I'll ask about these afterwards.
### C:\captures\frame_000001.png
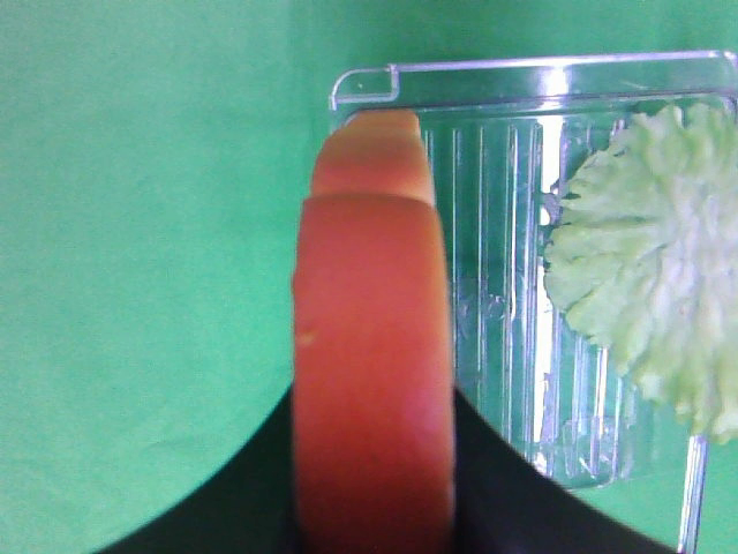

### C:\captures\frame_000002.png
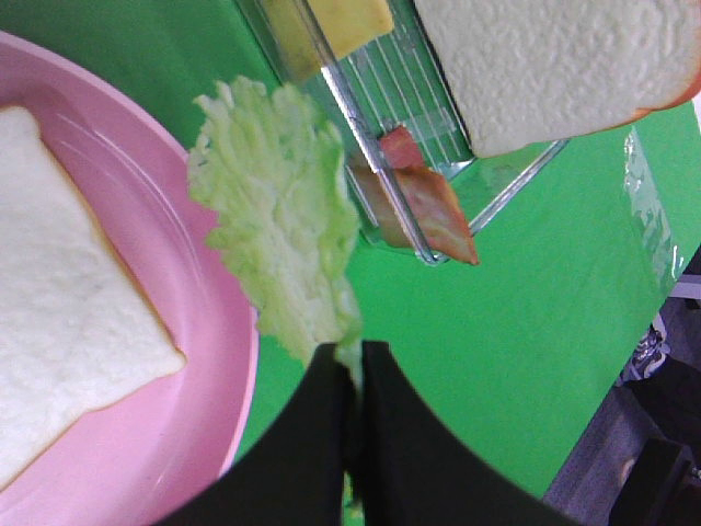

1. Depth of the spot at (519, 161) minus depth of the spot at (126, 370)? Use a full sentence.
Along the optical axis, the spot at (519, 161) is offset behind the spot at (126, 370) by 109 mm.
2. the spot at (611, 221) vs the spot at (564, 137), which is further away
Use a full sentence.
Comparing the spot at (564, 137) and the spot at (611, 221), the more distant object is the spot at (611, 221).
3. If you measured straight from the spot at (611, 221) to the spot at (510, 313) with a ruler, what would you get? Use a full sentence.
Going straight from the spot at (611, 221) to the spot at (510, 313) covers 140 mm.
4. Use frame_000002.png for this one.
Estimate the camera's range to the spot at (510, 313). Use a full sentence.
The spot at (510, 313) sits 359 mm from the camera.
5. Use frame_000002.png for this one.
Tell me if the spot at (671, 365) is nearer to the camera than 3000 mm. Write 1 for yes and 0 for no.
1
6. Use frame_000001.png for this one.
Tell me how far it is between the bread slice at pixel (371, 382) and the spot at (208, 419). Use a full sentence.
The real-world distance between the bread slice at pixel (371, 382) and the spot at (208, 419) is approximately 222 mm.
